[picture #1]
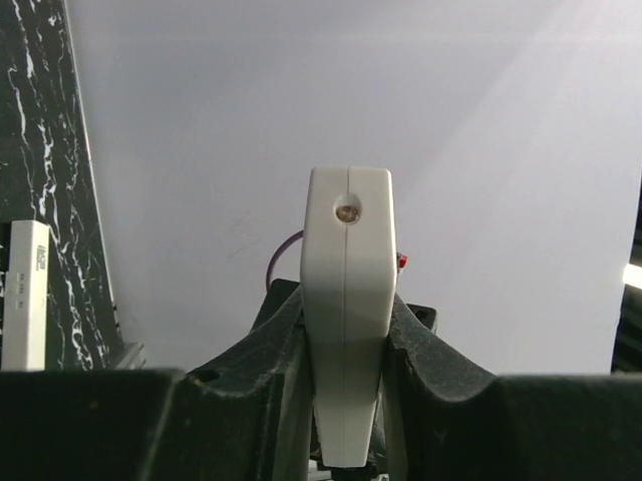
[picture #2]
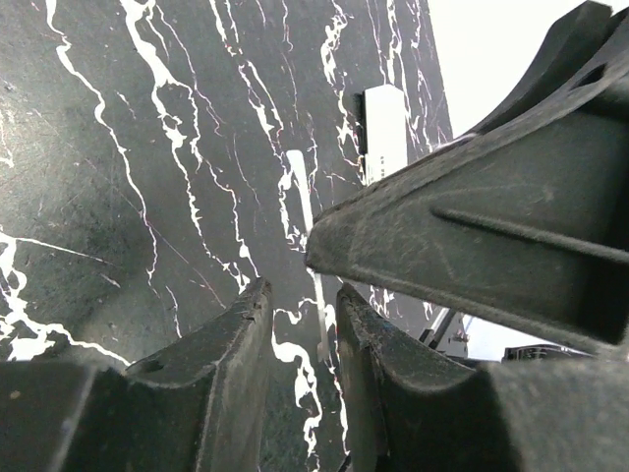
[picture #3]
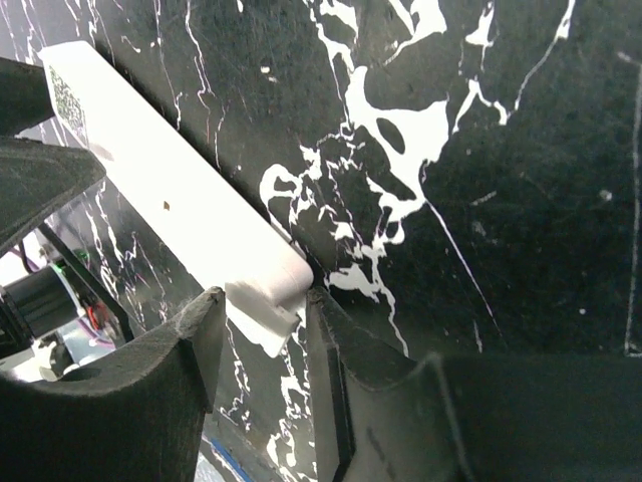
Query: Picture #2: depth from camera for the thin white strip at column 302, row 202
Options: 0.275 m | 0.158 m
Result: 0.275 m
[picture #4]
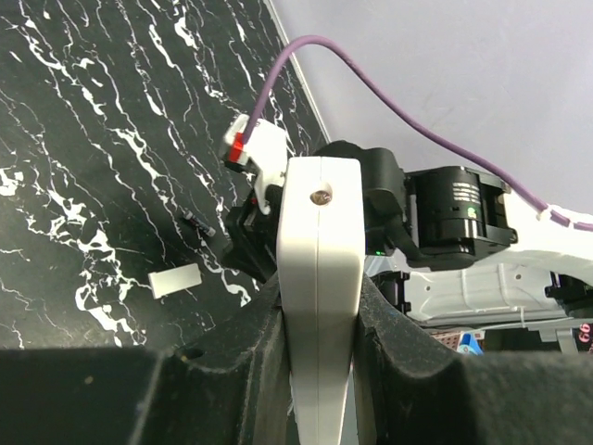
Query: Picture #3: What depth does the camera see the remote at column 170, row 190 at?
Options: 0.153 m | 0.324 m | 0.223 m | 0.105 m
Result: 0.153 m
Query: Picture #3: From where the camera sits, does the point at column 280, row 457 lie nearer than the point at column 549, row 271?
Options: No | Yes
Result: No
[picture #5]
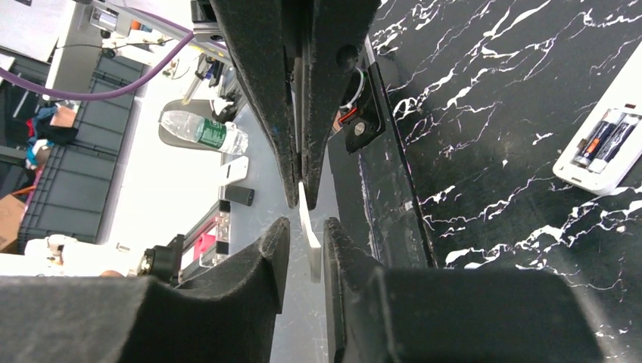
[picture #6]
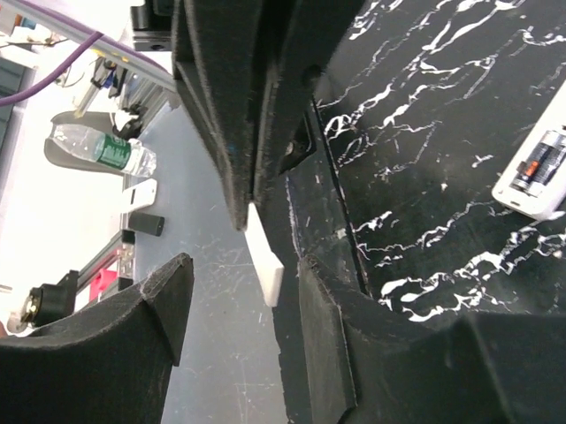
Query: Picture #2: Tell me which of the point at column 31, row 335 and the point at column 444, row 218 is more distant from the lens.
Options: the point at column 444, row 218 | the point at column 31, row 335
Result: the point at column 31, row 335
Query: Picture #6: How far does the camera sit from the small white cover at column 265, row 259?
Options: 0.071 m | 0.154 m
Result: 0.154 m
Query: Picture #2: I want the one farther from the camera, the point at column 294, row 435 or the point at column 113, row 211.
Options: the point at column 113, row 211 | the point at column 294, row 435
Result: the point at column 294, row 435
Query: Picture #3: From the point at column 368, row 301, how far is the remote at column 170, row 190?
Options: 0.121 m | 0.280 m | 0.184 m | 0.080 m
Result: 0.080 m
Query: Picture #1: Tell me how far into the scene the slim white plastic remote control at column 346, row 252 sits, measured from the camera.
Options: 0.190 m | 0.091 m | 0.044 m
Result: 0.091 m
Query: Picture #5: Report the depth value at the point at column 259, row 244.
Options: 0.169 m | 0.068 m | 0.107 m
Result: 0.107 m
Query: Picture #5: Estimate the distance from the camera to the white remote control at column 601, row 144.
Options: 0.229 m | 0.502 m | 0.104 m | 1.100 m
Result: 0.229 m
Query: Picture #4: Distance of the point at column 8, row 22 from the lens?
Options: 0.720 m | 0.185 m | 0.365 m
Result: 0.365 m
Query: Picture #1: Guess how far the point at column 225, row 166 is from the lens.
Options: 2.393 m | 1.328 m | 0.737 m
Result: 0.737 m
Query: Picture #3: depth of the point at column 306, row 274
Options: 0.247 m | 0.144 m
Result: 0.144 m
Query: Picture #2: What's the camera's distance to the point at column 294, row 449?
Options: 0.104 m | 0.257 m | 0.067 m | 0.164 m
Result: 0.257 m
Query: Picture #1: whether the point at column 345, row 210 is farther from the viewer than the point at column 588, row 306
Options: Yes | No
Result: No
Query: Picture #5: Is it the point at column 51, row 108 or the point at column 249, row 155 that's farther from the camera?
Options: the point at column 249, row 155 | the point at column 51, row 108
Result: the point at column 51, row 108
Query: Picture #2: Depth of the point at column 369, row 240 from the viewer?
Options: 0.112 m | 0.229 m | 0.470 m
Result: 0.112 m
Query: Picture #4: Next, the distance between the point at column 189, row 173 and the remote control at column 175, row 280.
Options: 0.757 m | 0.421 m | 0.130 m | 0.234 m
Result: 0.130 m
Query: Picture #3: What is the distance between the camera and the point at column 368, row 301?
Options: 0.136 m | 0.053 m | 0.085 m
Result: 0.136 m
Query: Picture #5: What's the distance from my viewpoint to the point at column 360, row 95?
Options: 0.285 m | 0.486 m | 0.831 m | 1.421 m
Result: 0.486 m
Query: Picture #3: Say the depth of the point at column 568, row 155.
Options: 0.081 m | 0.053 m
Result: 0.081 m
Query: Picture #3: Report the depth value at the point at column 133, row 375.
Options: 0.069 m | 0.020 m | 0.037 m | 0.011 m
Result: 0.069 m
